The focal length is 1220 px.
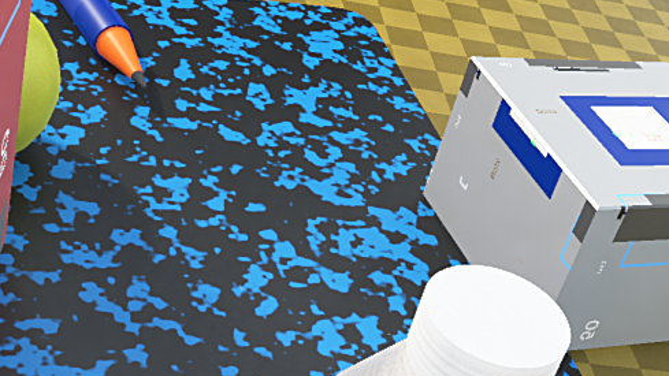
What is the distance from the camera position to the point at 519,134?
17.27 inches

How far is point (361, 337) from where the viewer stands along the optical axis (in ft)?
1.381

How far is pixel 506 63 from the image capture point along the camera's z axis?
469mm

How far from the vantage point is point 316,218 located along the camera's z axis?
0.472 meters

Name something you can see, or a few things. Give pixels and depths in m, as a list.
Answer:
- marker (86, 3): 0.533 m

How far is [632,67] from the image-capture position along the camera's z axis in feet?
1.623

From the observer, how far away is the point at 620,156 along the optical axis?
0.431 metres

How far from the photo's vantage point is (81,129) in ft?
1.584

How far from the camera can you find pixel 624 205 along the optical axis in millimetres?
404
